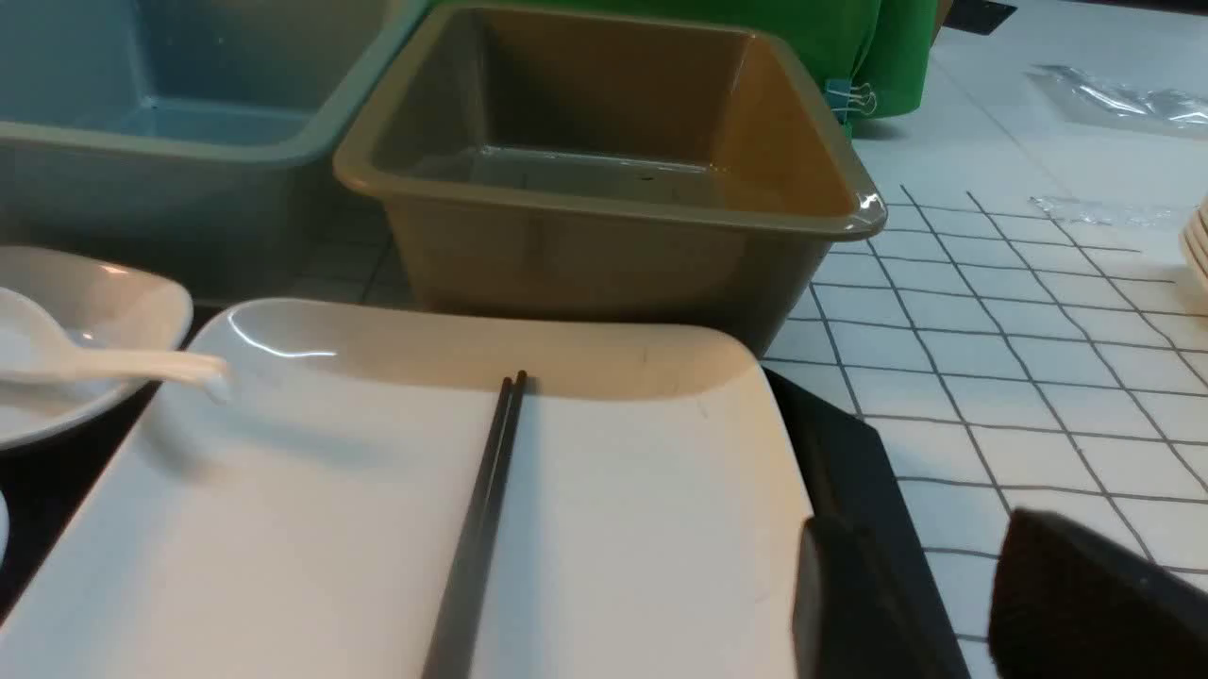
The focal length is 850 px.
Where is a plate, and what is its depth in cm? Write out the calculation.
Position in the image: (330, 529)
Opposite edges: (92, 488), (804, 488)
Size in the image = 804 - 92 = 712 px
Real size ≈ 24.8 cm
Distance = focal length * real size / size in the image = 850 * 24.8 / 712 = 29.6 cm
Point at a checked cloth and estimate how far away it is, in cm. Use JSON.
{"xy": [1038, 378], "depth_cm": 43.1}
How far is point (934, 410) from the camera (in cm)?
39.9
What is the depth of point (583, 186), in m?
0.565
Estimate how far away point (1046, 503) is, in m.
0.355
